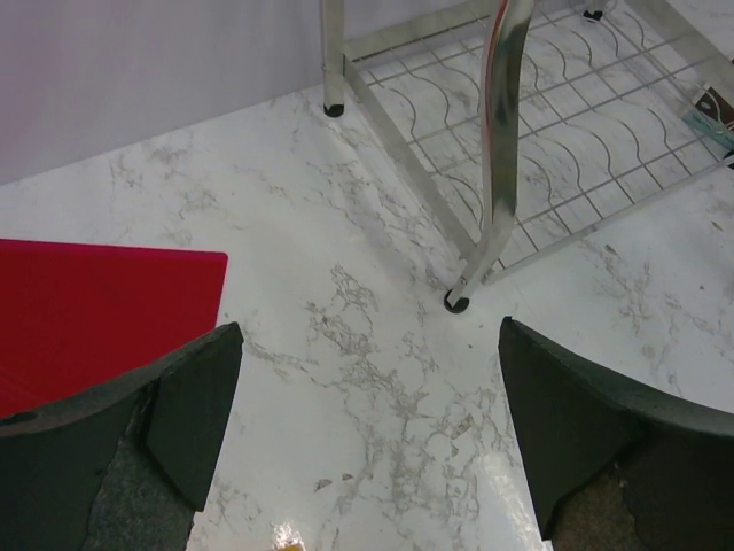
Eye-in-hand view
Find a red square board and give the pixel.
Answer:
92,310
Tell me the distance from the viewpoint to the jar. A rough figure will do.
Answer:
There isn't a jar in this view.
